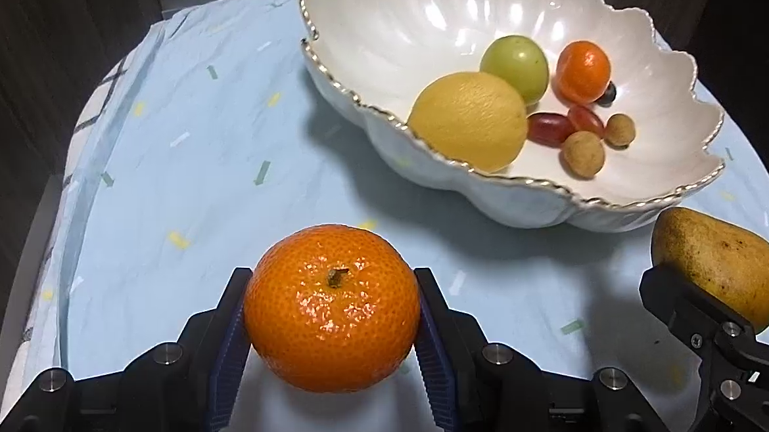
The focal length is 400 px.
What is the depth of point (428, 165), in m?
0.16
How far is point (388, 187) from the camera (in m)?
0.21
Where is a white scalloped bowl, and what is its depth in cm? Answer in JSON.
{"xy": [407, 20], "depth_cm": 29.5}
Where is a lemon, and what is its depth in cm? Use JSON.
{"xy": [468, 118], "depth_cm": 17.8}
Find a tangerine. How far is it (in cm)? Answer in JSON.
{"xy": [330, 299], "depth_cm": 8.6}
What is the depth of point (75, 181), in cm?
21.1
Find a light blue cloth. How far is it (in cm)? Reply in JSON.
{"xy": [217, 151], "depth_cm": 23.1}
